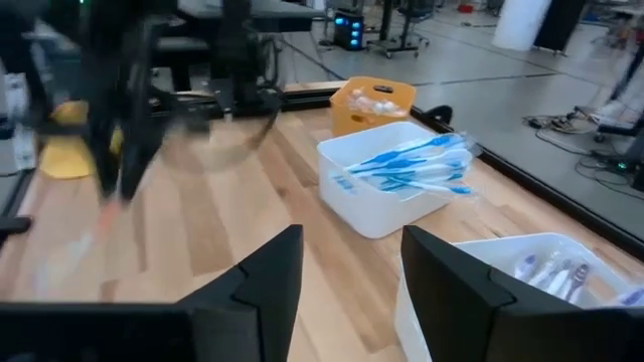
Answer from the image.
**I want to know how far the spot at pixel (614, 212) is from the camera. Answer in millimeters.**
Approx. 2113 mm

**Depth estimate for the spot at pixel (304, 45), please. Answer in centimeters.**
Approx. 513.7 cm

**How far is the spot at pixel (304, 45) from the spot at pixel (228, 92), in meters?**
Approx. 4.784 m

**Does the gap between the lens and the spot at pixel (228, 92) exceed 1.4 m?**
No

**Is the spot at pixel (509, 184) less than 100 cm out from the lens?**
Yes

